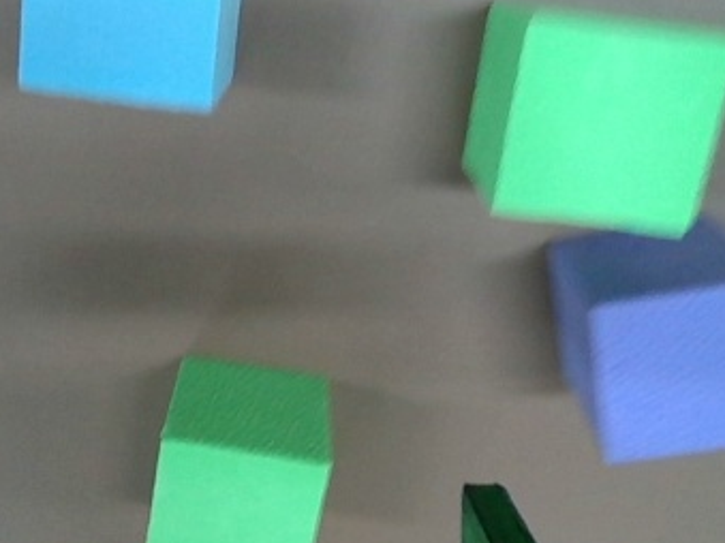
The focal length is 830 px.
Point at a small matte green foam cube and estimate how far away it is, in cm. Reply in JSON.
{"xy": [244, 460], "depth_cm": 28.6}
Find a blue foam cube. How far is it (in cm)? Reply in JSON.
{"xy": [672, 328], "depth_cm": 26.3}
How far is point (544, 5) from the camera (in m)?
0.288
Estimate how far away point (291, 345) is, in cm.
33.5
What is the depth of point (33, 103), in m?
0.310
